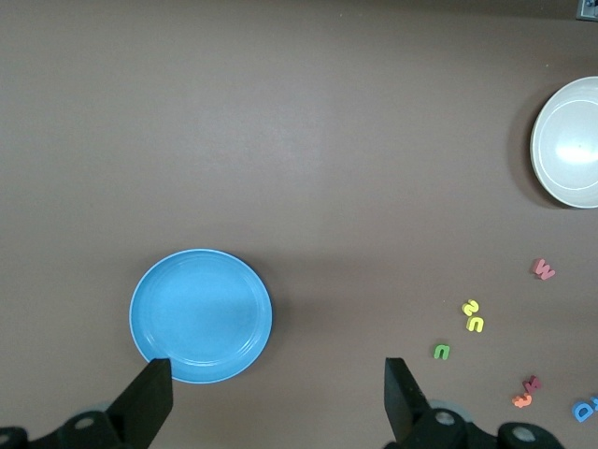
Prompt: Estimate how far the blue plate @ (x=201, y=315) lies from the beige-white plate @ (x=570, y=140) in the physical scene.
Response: approx 62.8cm

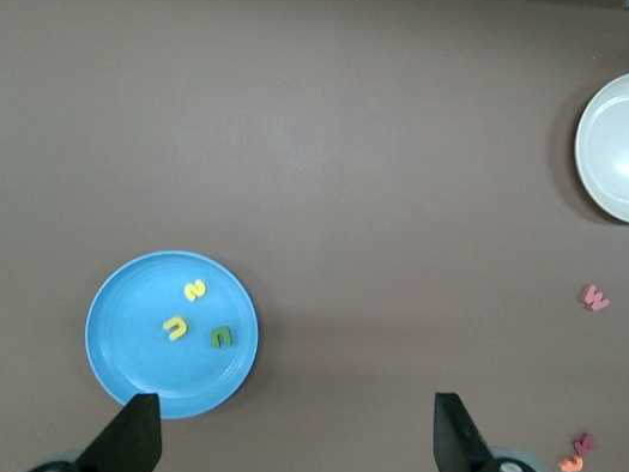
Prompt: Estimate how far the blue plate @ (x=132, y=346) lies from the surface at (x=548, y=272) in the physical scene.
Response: approx 53.6cm

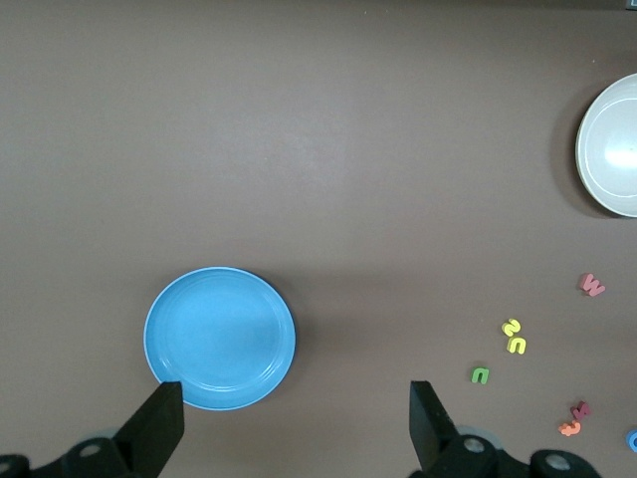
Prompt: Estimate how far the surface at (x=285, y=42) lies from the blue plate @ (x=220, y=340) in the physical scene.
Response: approx 40.7cm

